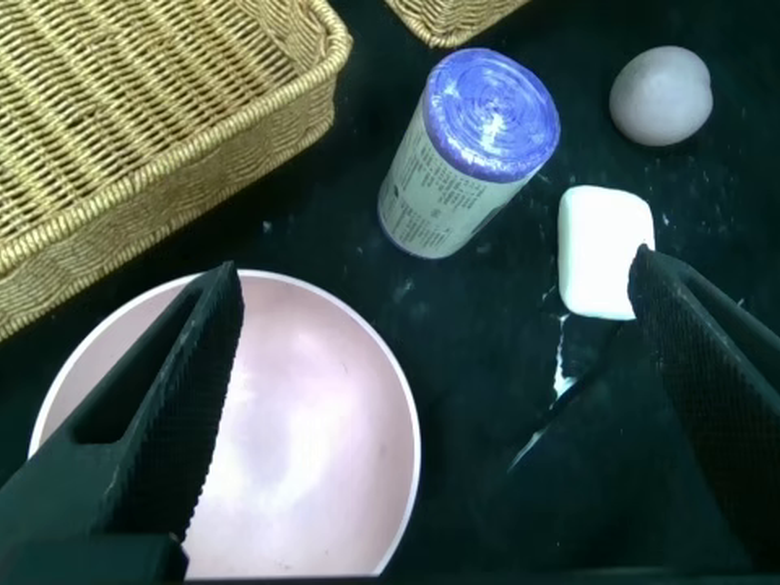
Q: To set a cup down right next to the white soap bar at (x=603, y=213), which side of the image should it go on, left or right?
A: right
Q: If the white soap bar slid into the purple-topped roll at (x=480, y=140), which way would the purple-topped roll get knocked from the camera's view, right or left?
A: left
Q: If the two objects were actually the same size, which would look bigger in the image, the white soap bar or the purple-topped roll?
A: the purple-topped roll
